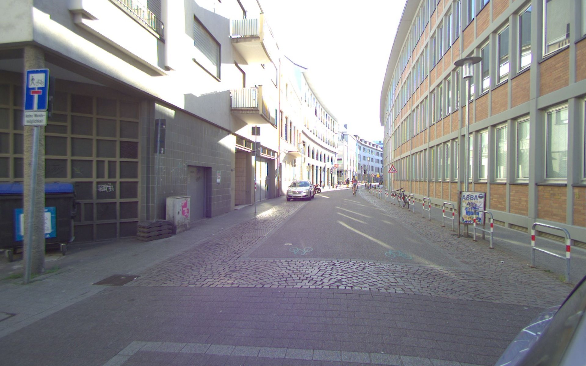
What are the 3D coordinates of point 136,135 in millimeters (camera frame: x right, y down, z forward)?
(-4025, -1116, 8006)

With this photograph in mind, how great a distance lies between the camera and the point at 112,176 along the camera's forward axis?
769cm

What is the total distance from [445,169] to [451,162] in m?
1.20

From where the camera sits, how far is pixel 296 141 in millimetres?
35087

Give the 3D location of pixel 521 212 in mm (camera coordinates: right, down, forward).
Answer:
(6995, 957, 9138)

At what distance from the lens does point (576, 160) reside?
7.05 m

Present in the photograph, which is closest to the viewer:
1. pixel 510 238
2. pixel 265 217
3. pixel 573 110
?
pixel 573 110

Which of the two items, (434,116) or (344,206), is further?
(434,116)

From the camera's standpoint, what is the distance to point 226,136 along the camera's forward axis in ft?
43.6

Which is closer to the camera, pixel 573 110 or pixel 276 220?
pixel 573 110

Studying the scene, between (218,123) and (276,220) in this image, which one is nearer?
(276,220)

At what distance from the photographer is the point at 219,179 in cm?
1252

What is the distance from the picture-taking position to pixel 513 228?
9131 millimetres

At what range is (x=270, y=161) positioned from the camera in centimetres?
2378

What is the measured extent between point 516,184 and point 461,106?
5195 mm

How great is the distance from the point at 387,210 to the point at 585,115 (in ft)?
26.9

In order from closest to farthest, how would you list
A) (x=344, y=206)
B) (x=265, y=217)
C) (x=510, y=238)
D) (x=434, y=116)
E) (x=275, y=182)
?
(x=510, y=238) < (x=265, y=217) < (x=344, y=206) < (x=434, y=116) < (x=275, y=182)

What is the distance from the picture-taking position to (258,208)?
50.6ft

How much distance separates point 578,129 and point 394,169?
21913 mm

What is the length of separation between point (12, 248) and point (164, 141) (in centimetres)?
406

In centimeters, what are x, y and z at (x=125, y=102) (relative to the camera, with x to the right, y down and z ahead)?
(-423, -191, 782)

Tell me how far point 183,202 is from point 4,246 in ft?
12.7

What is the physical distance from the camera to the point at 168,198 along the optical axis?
8.49 metres
